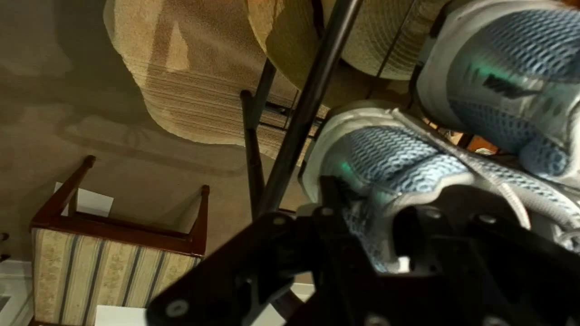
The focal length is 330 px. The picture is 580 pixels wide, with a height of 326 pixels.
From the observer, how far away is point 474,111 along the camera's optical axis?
0.177 m

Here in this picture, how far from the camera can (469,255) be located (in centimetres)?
9.5

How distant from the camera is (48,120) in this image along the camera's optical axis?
3.903 ft

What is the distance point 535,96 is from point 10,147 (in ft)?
5.109

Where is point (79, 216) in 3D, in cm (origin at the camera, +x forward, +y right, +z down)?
(124.9, -80.1, 19.7)

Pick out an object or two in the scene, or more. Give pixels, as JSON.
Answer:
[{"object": "blue-mesh trainer", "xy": [385, 153]}]

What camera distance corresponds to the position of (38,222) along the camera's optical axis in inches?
36.83

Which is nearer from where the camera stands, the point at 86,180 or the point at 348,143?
the point at 348,143

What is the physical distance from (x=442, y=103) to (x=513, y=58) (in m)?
0.049

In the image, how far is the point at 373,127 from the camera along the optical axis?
0.527 feet

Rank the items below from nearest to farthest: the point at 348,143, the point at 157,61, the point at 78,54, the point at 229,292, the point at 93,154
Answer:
the point at 229,292 < the point at 348,143 < the point at 157,61 < the point at 78,54 < the point at 93,154

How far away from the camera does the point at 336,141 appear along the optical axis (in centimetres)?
16.9

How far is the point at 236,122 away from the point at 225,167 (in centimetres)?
89.7

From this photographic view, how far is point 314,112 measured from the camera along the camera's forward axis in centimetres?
20.7

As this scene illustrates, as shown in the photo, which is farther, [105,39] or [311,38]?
[105,39]

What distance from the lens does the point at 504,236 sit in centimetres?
11.1

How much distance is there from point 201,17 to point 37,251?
2.970 ft

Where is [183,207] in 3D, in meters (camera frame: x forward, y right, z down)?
(1.461, -0.478, 0.190)
